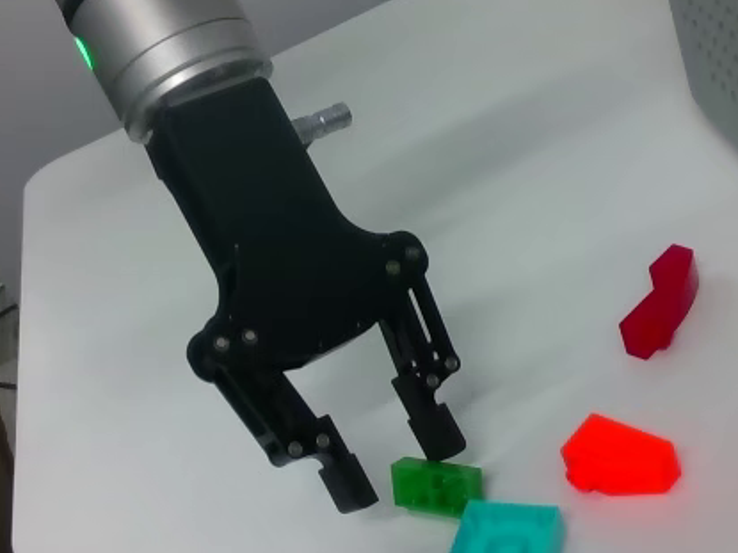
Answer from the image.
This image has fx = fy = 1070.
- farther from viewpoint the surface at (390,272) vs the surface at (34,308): the surface at (34,308)
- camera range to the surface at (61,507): 18.3 inches
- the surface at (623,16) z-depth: 24.8 inches
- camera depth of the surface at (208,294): 22.0 inches
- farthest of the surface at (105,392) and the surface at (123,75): the surface at (105,392)
